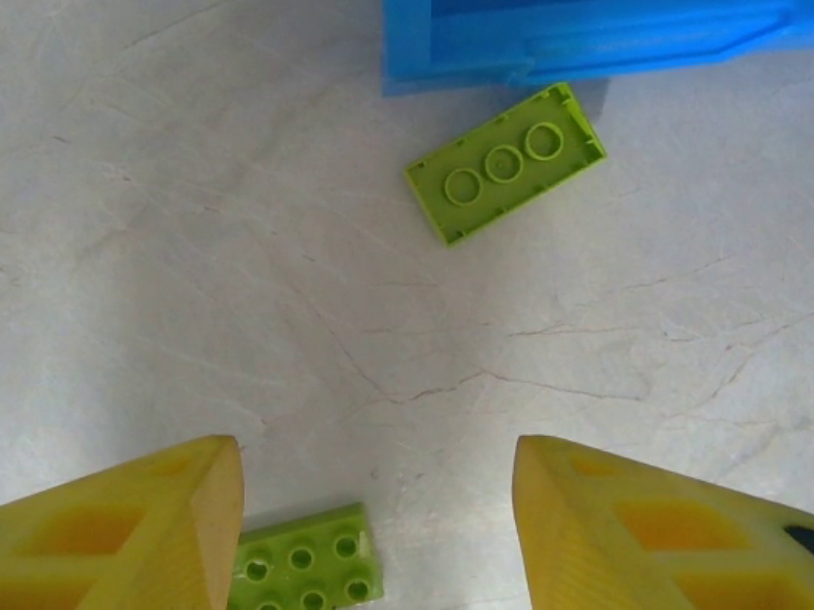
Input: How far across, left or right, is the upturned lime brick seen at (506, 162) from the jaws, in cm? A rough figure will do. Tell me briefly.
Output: Best guess: 5cm to the right.
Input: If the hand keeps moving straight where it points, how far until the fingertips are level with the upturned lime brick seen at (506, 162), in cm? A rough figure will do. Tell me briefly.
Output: 14cm ahead.
